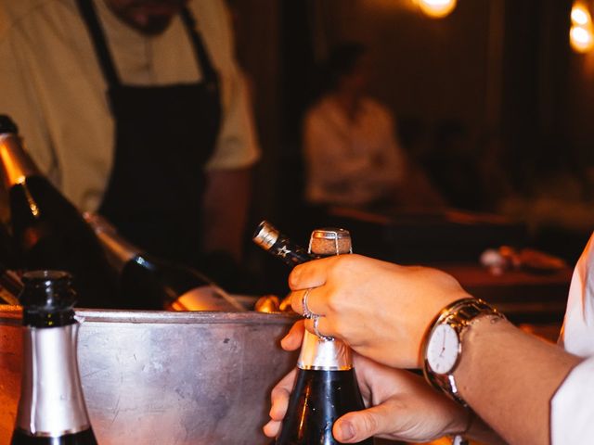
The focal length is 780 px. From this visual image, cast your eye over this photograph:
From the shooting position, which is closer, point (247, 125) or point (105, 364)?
point (105, 364)

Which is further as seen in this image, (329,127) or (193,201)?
(329,127)

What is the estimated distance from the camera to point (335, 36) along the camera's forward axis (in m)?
5.78

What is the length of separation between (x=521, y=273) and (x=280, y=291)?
0.75m

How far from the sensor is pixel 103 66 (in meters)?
1.42

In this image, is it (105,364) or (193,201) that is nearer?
(105,364)

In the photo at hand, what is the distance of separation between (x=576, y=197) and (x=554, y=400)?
479cm

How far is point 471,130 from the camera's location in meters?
6.76

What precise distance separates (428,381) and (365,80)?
12.3ft

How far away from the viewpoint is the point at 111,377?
64 centimetres

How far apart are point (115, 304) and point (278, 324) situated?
13.0 inches

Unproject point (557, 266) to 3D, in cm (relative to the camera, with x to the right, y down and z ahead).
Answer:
(55, 9, 165)

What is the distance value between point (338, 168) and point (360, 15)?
2368 millimetres

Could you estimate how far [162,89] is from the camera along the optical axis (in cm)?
152

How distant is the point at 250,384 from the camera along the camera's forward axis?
2.22 ft

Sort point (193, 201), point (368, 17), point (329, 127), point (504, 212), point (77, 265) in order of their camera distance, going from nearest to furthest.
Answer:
point (77, 265), point (193, 201), point (329, 127), point (504, 212), point (368, 17)

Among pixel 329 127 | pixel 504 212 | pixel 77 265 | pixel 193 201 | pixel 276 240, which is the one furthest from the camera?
pixel 504 212

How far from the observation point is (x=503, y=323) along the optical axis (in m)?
0.62

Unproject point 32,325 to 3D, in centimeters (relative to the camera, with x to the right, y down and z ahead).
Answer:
(-16, 6, 48)

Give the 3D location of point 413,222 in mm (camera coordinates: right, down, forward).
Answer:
(282, -1, 1896)

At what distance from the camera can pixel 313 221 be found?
380 centimetres

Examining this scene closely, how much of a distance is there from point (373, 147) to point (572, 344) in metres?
3.59

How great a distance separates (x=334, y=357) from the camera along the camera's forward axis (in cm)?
65
